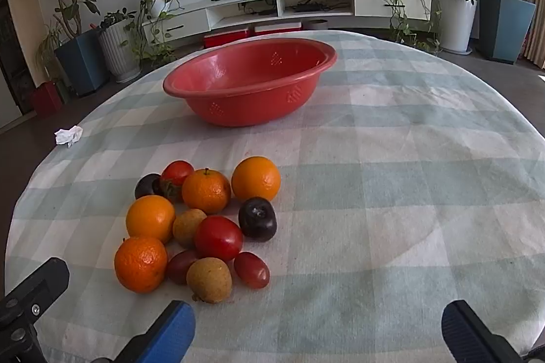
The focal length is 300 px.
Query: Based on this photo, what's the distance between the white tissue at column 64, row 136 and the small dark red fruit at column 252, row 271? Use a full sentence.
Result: The estimated distance from the small dark red fruit at column 252, row 271 to the white tissue at column 64, row 136 is 0.389 m.
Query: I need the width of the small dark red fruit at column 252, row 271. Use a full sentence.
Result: The real width of the small dark red fruit at column 252, row 271 is roughly 0.025 m.
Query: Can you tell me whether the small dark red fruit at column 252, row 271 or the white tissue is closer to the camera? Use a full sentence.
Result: Between the small dark red fruit at column 252, row 271 and the white tissue, the one closer to the camera is the small dark red fruit.
